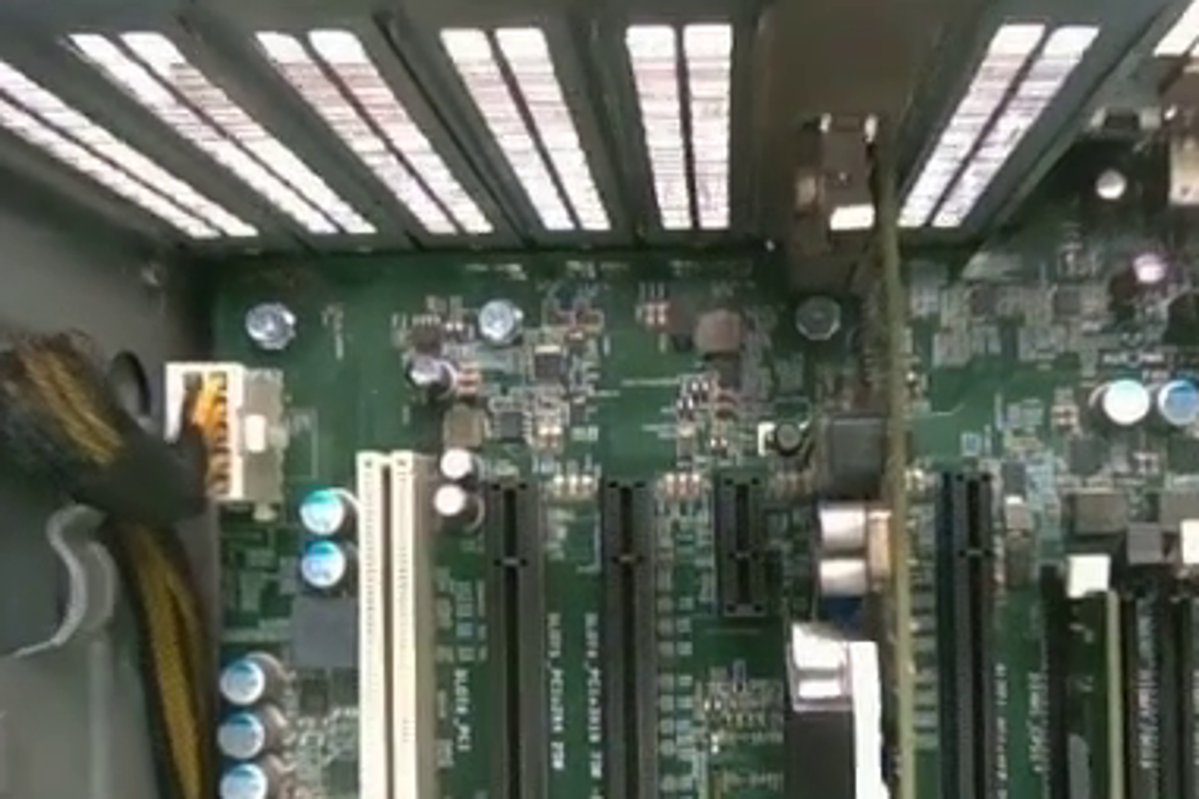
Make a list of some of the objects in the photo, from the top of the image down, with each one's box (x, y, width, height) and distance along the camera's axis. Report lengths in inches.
1. black RAM slot: [711, 472, 60, 145]; 8.9 in
2. blue silver capacitor: [299, 488, 57, 50]; 8.6 in
3. blue silver capacitor: [299, 538, 53, 57]; 8.6 in
4. blue silver capacitor: [217, 651, 69, 57]; 8.6 in

